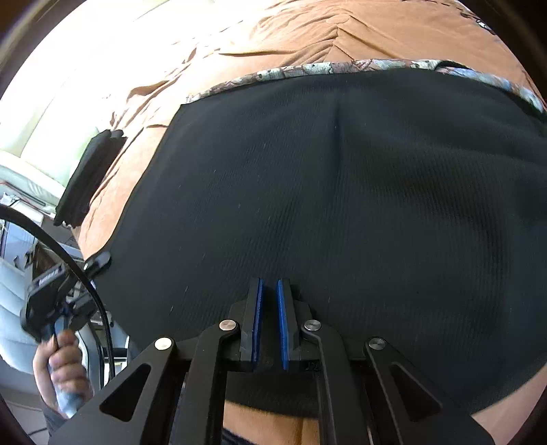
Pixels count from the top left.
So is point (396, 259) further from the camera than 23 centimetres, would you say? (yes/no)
no

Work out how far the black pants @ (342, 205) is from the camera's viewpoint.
roughly 13.2 centimetres

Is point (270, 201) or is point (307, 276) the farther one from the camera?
point (270, 201)

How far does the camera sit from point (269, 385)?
roughly 9.8 centimetres

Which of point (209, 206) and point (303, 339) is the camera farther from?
point (209, 206)

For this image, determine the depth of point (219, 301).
roughly 13.3 centimetres

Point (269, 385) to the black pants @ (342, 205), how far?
roughly 11.7 centimetres

